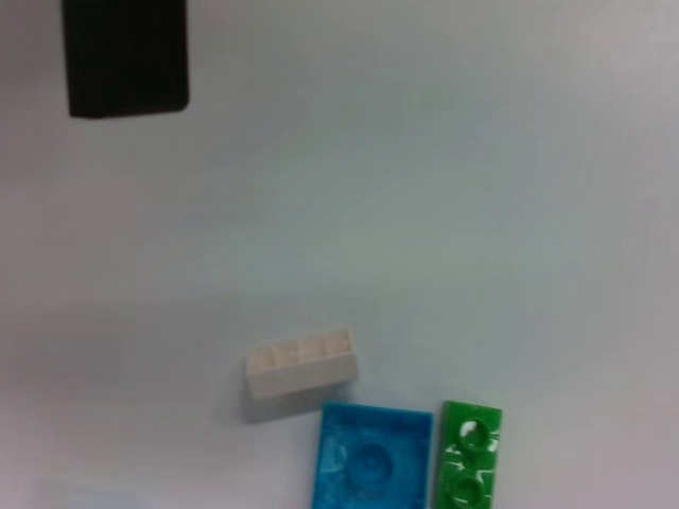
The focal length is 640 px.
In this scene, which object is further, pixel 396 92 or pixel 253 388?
pixel 396 92

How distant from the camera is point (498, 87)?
21.1cm

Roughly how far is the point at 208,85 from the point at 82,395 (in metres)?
0.106

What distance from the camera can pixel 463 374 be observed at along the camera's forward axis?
0.195 meters

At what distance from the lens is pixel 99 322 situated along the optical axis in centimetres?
20.1

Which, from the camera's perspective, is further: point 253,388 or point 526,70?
point 526,70

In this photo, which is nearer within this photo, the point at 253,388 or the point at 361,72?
the point at 253,388

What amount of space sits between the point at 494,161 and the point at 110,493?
154 millimetres

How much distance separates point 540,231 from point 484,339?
3.8cm

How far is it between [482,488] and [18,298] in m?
0.150

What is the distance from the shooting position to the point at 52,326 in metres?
0.201

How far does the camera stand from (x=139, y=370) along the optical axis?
0.198 metres

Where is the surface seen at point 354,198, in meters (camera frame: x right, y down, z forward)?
(0.007, -0.019, 0.206)

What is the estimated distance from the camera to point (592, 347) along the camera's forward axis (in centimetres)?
19.5

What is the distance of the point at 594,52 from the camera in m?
0.212

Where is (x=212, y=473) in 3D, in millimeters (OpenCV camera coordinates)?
(-35, 63, 192)

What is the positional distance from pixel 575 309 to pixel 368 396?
0.068 m

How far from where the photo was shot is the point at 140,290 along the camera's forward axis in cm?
20.2

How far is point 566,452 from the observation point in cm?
19.0

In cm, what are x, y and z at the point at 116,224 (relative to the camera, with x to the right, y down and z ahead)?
(-6.9, -1.1, 20.7)

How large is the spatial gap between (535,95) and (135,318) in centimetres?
14.5
